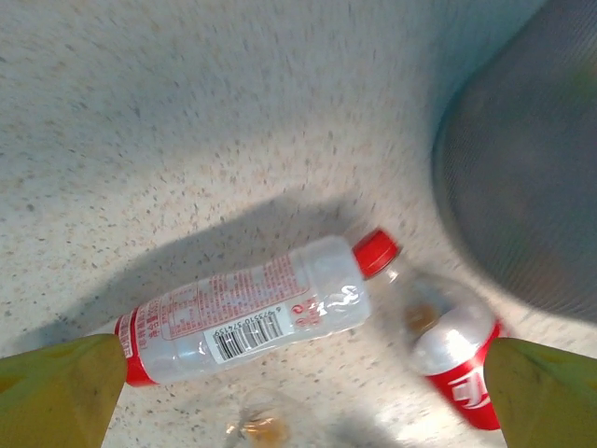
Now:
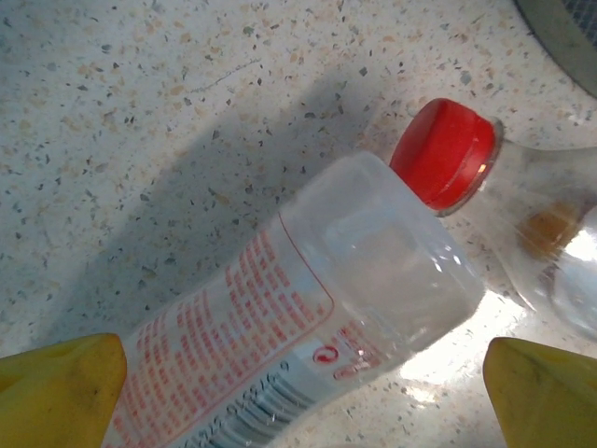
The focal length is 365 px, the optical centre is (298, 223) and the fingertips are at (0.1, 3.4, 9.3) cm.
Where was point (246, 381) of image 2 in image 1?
[259, 310]
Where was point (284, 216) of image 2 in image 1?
[298, 250]
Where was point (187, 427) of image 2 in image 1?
[225, 321]
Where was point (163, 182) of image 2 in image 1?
[235, 215]
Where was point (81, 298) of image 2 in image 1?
[163, 257]
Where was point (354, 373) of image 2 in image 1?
[305, 323]
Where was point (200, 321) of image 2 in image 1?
[246, 280]
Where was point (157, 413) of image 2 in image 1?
[213, 311]
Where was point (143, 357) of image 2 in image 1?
[212, 287]
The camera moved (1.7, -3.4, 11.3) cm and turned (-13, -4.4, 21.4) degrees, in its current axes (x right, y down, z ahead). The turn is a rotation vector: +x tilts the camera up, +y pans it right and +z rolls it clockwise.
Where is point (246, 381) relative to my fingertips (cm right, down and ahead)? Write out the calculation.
In image 1: (259, 310)
Lens distortion: small
Corrected for the turn = (259, 310) rotated by (13, 4.4, -21.4) degrees = (306, 230)
Shift in y = 230 - 381 = -151 px
Pixels from centre = 230 - 223 = 7 px
Depth = (focal length * move down - pixels from centre * move ahead) / shift = (365 * (-3.4) - 7 * 11.3) / (-151) = (-1241 - 79.1) / (-151) = -1320.1 / (-151) = 8.7 cm
Right of the camera = (x - centre x) * depth / focal length = (246 - 298) * 8.7 / 365 = -1.2 cm
Down from the camera = (y - centre y) * depth / focal length = (381 - 223) * 8.7 / 365 = 3.8 cm
Offset = (right, down, depth) - fingertips = (-1.2, 3.8, 8.7) - (0.1, 3.4, 9.3) = (-1.3, 0.4, -0.6) cm
Is that point where the fingertips would close? yes
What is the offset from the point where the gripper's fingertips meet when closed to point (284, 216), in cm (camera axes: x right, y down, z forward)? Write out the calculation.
In image 1: (298, 250)
Lens distortion: small
Corrected for the turn = (298, 250) rotated by (13, 4.4, -21.4) degrees = (320, 161)
Shift in y = 161 - 216 = -55 px
Pixels from centre = 161 - 223 = -62 px
Depth = (focal length * move down - pixels from centre * move ahead) / shift = (365 * (-3.4) - (-62) * 11.3) / (-55) = (-1241 - (-700.6)) / (-55) = -540.4 / (-55) = 9.8 cm
Right of the camera = (x - centre x) * depth / focal length = (284 - 298) * 9.8 / 365 = -0.4 cm
Down from the camera = (y - centre y) * depth / focal length = (216 - 223) * 9.8 / 365 = -0.2 cm
Offset = (right, down, depth) - fingertips = (-0.4, -0.2, 9.8) - (0.1, 3.4, 9.3) = (-0.5, -3.6, 0.5) cm
Is that point where the fingertips would close? no
